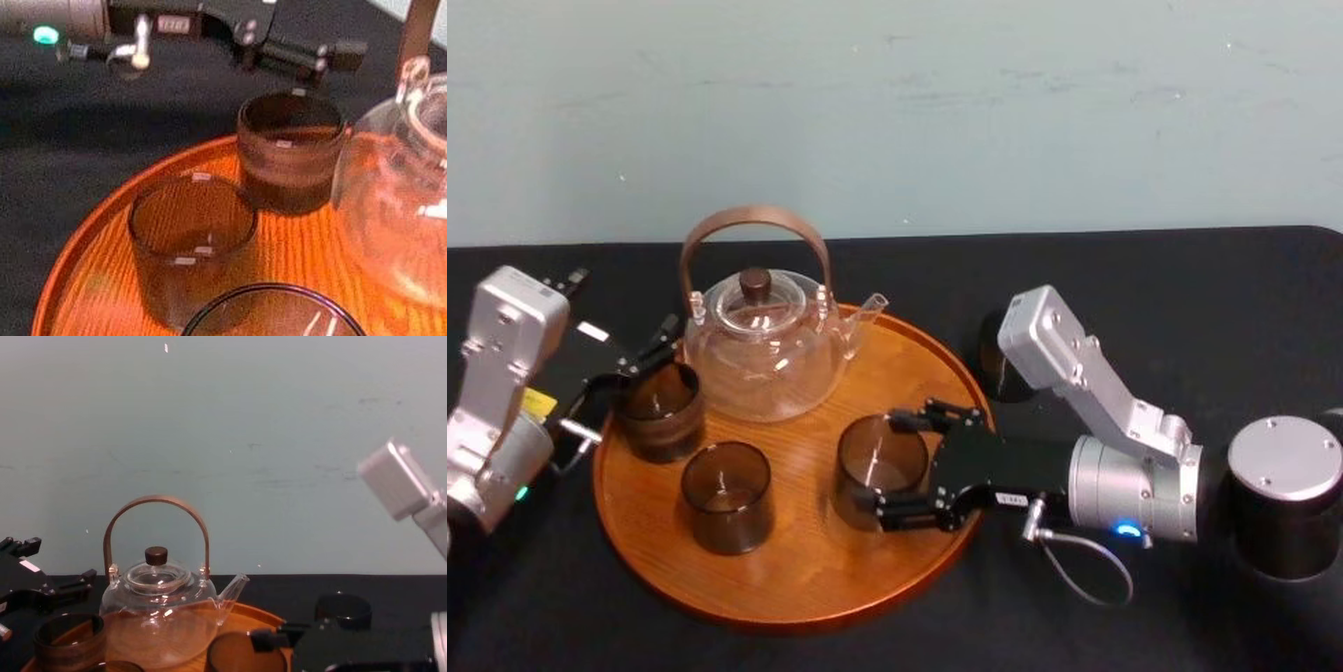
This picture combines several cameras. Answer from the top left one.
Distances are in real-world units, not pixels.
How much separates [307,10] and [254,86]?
0.208 m

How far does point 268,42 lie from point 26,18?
0.140 m

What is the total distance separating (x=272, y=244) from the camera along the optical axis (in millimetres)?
343

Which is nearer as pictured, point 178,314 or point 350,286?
point 178,314

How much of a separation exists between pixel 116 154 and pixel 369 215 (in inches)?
8.57

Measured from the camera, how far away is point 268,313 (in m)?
0.195

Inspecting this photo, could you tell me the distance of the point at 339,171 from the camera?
1.059 feet

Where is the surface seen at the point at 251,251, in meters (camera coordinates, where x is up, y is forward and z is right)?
(-0.043, 0.277, 0.015)

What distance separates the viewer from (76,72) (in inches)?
21.53

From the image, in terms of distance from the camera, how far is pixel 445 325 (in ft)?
0.945

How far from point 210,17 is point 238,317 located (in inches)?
7.79

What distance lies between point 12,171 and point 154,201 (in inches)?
6.60

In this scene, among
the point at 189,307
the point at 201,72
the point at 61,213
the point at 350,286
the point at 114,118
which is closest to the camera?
the point at 189,307

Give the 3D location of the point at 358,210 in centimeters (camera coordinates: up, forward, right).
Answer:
(-2.4, 30.4, 7.7)

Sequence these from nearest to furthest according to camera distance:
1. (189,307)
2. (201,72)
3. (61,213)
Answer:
(189,307) < (61,213) < (201,72)

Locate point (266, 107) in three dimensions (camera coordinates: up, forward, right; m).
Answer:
(0.042, 0.384, 0.031)

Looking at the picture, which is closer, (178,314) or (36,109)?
(178,314)

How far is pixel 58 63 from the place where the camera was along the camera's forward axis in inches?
22.22

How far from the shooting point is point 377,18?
652 mm

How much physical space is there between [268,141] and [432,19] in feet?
0.393

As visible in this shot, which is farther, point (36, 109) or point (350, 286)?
point (36, 109)

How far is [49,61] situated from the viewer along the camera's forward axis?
570 millimetres

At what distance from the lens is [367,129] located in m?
0.316
